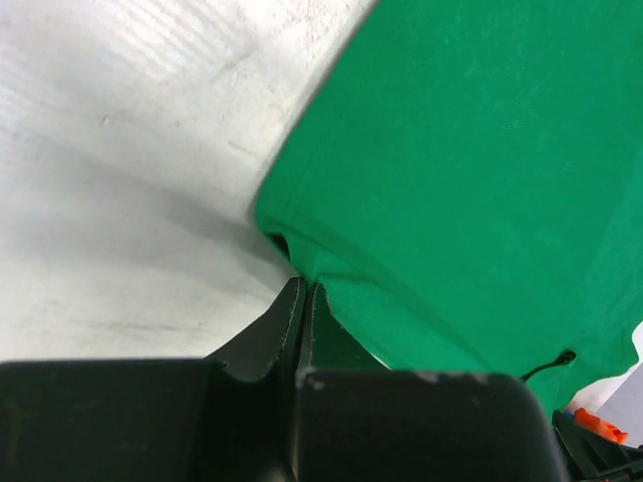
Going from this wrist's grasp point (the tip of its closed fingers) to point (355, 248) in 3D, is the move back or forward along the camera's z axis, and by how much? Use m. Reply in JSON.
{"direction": "forward", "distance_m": 0.061}

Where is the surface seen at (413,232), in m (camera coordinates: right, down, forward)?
(0.054, -0.007, 0.226)

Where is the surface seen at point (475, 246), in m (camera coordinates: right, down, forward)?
(0.104, 0.001, 0.262)

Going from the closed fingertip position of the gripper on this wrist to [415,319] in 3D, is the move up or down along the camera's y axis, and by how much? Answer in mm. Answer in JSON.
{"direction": "down", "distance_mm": 34}

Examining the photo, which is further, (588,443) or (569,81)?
(588,443)

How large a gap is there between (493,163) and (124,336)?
0.216 m

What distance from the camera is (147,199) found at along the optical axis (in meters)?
0.146

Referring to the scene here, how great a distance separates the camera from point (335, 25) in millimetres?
148

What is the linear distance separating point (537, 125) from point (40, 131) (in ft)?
0.807

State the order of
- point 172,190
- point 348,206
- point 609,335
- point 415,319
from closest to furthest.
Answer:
point 172,190 → point 348,206 → point 415,319 → point 609,335

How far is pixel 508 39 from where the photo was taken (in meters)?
0.191

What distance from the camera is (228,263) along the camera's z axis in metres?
0.178

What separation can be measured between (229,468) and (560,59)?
0.254 m

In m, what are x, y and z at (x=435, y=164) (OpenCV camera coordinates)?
(0.062, -0.043, 0.209)

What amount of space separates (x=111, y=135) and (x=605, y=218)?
1.203 feet

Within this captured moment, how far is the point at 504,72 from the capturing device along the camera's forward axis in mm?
201

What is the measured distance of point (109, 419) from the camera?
0.031 m

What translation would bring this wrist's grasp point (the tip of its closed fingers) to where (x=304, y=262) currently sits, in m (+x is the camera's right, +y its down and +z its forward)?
(-0.002, -0.009, 0.046)

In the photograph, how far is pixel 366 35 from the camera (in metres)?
0.157

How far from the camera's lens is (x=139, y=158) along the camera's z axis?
0.138 meters

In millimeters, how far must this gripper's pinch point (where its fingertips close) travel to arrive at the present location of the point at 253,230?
43

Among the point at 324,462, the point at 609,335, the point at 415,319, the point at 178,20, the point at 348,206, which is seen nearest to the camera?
the point at 324,462

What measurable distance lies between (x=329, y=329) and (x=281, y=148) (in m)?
0.092

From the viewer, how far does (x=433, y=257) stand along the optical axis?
0.809 feet

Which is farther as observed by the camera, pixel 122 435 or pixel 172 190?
pixel 172 190

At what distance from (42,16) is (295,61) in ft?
0.258

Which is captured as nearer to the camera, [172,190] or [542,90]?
[172,190]
